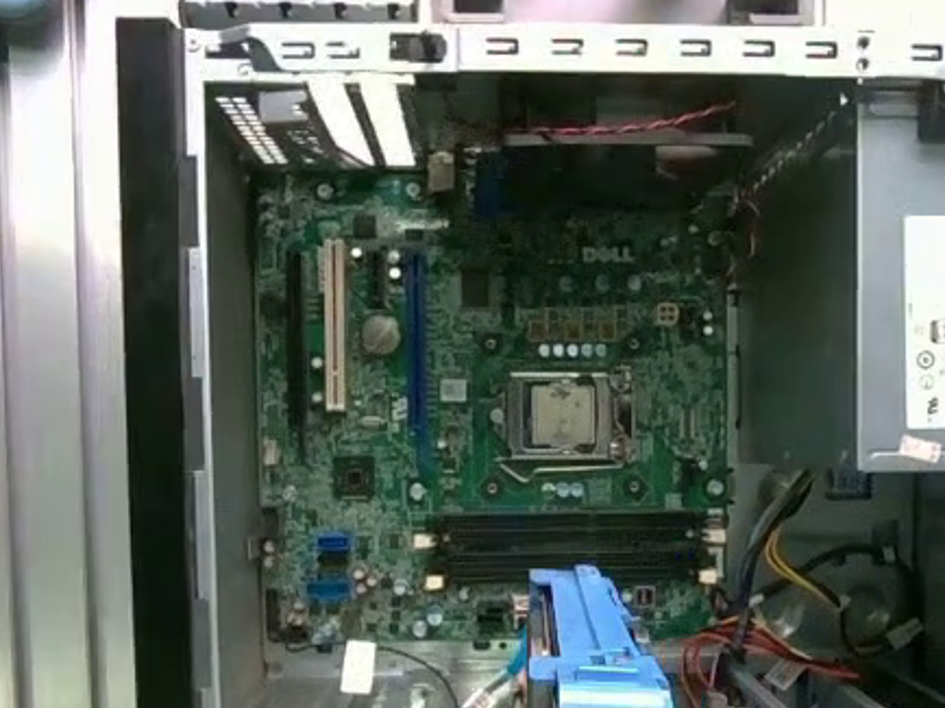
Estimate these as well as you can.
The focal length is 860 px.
lens-to-motherboard at (491, 382) distance	45 centimetres.
the motherboard at (491, 382) physical width	24 centimetres.
